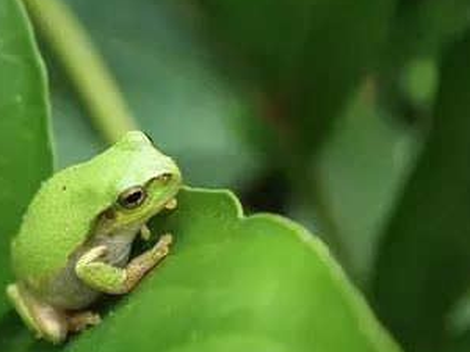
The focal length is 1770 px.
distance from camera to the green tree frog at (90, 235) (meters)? 0.266 m.
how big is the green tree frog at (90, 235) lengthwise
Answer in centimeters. 3.2 cm.
